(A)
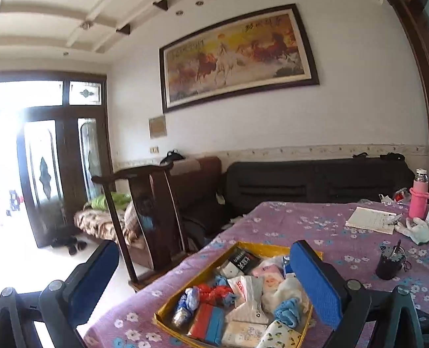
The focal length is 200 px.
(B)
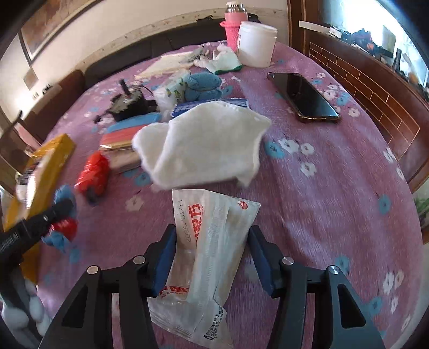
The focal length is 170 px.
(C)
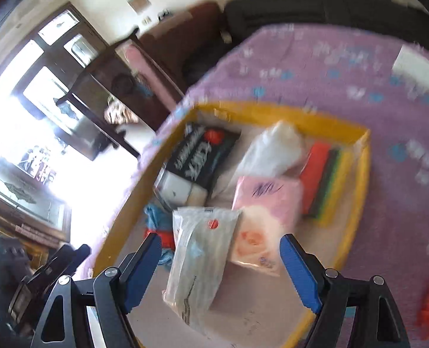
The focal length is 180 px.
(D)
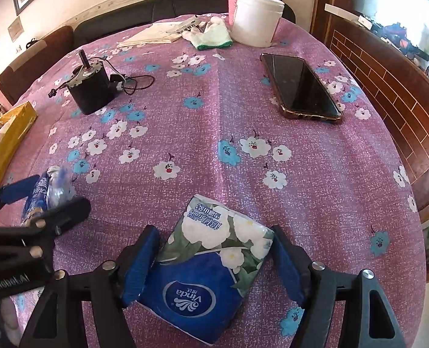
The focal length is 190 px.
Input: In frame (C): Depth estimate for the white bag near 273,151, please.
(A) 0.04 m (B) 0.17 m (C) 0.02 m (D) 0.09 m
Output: (B) 0.17 m
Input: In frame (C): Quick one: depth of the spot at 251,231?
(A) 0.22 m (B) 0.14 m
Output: (B) 0.14 m
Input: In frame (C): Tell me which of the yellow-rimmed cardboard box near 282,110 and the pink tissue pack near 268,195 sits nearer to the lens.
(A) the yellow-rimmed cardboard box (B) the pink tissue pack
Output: (B) the pink tissue pack
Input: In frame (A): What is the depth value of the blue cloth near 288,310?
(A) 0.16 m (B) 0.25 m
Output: (B) 0.25 m
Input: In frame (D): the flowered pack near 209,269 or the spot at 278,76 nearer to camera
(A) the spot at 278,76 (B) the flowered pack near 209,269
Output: (B) the flowered pack near 209,269
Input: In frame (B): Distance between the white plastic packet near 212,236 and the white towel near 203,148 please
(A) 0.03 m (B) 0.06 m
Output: (B) 0.06 m
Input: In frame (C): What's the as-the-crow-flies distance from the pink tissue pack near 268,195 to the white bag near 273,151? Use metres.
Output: 0.05 m.
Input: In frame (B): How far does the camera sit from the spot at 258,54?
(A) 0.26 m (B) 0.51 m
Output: (A) 0.26 m
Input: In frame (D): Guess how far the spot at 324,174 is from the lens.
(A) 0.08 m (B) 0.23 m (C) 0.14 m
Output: (C) 0.14 m
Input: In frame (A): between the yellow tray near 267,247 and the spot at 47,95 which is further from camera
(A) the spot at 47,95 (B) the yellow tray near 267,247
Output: (A) the spot at 47,95
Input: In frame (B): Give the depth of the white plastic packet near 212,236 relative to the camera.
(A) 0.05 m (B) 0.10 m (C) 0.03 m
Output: (B) 0.10 m
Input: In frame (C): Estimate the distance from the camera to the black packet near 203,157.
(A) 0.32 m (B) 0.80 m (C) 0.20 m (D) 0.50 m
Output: (C) 0.20 m
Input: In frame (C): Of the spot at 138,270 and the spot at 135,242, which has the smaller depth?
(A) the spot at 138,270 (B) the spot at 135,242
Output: (A) the spot at 138,270
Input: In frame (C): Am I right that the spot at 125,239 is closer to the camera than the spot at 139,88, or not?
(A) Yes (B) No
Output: (A) Yes
